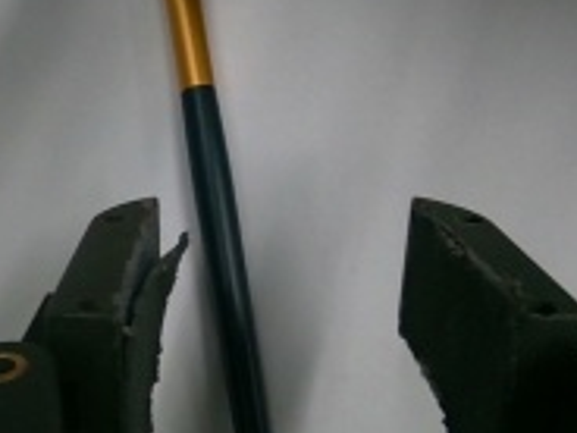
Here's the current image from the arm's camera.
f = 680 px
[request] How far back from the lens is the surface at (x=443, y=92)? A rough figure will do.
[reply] Around 15 cm.
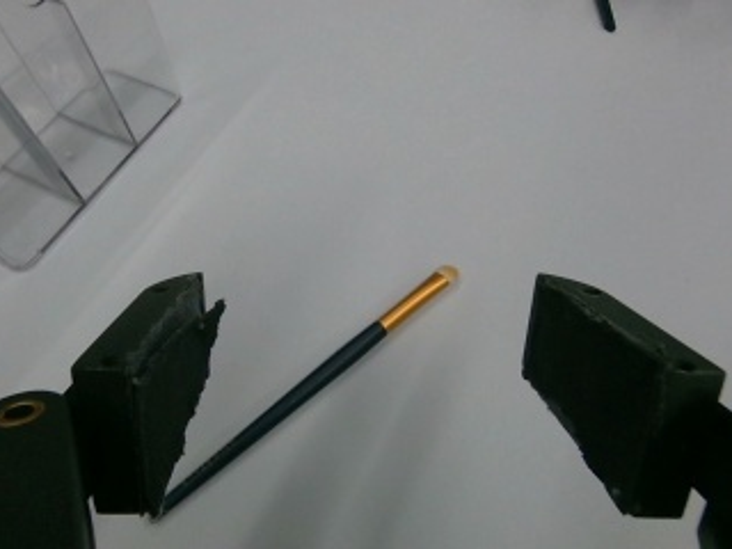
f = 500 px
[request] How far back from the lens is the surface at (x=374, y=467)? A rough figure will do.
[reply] Around 18 cm.
